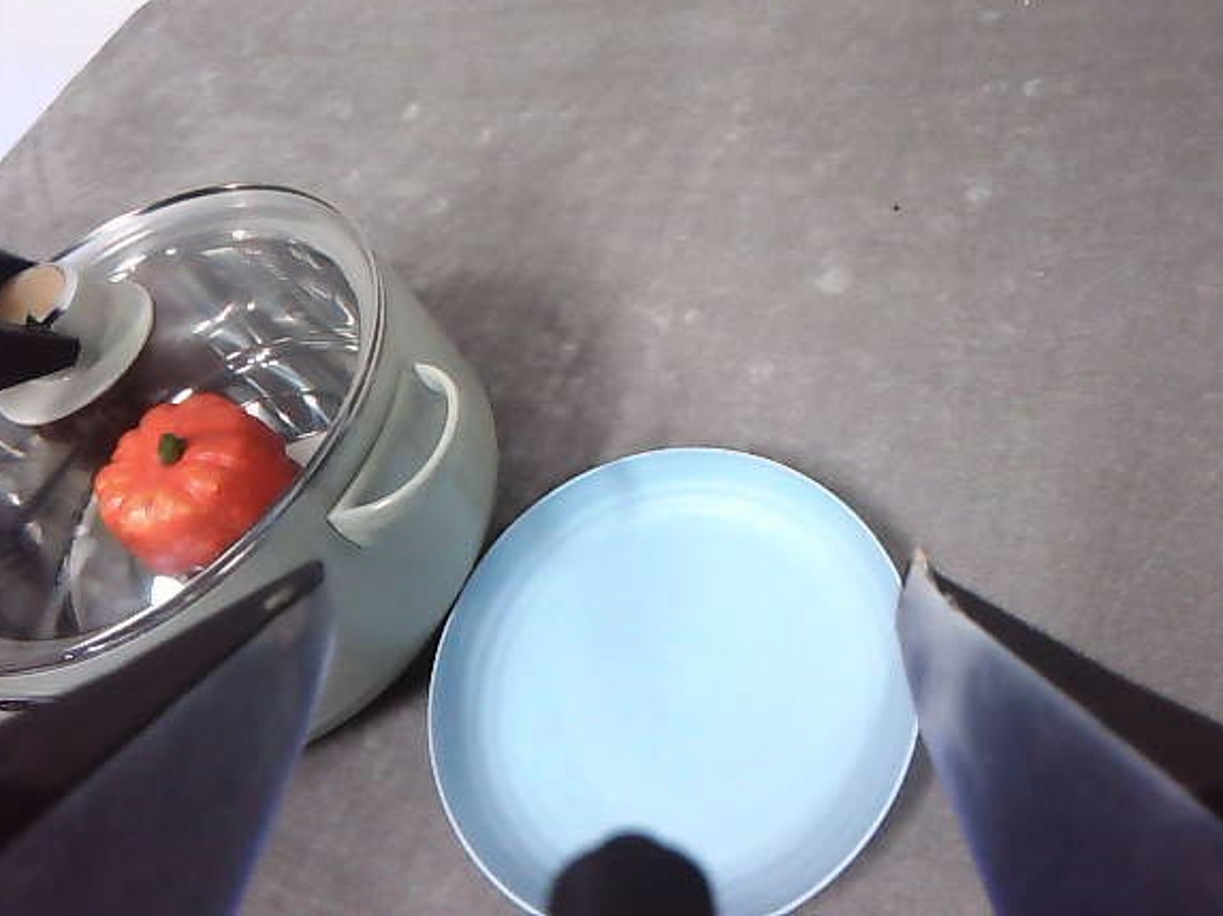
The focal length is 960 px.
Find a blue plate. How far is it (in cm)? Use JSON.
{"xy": [669, 665], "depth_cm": 40.5}
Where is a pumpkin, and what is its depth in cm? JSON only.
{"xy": [195, 477], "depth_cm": 40.8}
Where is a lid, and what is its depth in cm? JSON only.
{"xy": [261, 280], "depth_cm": 48.1}
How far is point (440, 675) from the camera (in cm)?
41.1
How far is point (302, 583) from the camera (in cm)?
11.6
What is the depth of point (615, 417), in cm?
49.3
